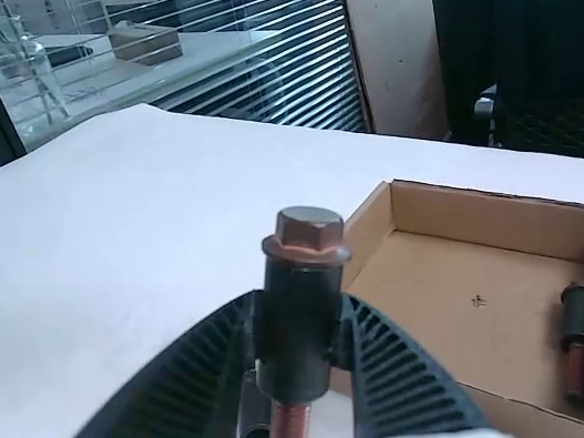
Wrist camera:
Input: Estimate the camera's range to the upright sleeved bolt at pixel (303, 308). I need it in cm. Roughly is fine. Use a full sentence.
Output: Relative to the camera, the upright sleeved bolt at pixel (303, 308) sits at a depth of 12 cm.
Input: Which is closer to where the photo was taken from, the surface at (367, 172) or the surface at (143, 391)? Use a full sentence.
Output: Between the surface at (367, 172) and the surface at (143, 391), the one that comes first in depth is the surface at (143, 391).
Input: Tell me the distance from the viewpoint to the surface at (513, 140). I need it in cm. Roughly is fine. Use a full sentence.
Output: The estimated depth of the surface at (513, 140) from the camera is 76 cm.
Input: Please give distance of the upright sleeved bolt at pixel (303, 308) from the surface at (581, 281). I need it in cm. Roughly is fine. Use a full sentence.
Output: The segment joining the upright sleeved bolt at pixel (303, 308) and the surface at (581, 281) has a length of 25 cm.
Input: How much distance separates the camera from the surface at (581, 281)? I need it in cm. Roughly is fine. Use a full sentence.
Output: As far as I can tell, the surface at (581, 281) is 30 cm from the camera.
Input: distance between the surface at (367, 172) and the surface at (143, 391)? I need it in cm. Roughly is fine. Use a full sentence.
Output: The distance of the surface at (367, 172) from the surface at (143, 391) is about 42 cm.
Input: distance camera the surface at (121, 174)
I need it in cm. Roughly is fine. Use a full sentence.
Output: The range from the camera to the surface at (121, 174) is 59 cm.
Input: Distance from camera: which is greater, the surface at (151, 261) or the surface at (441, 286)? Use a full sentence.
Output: Comparing the surface at (151, 261) with the surface at (441, 286), the object at greater depth is the surface at (151, 261).
